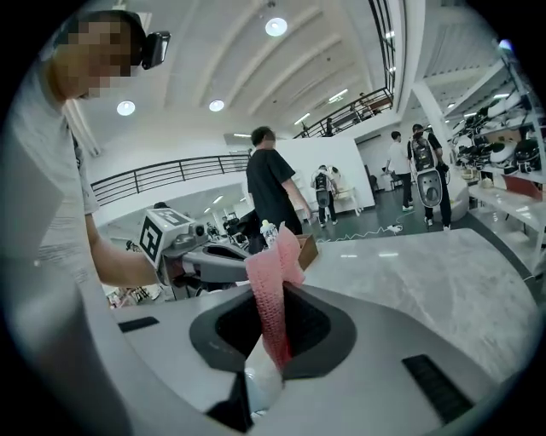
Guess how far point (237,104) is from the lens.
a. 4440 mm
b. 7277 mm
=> a. 4440 mm
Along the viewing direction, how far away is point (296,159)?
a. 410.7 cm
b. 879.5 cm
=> a. 410.7 cm
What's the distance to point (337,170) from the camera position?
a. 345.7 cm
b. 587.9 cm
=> a. 345.7 cm
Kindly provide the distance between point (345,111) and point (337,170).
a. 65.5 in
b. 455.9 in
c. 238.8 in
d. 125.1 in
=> d. 125.1 in
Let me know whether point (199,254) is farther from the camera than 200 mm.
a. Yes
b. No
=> b. No
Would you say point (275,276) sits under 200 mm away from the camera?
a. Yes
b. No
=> a. Yes
